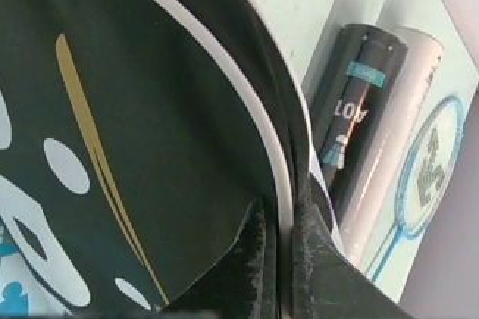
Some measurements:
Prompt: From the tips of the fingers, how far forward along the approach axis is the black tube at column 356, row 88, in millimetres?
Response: 292 millimetres in the pointing direction.

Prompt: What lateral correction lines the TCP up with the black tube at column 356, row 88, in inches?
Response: 2.3 inches right, roughly.

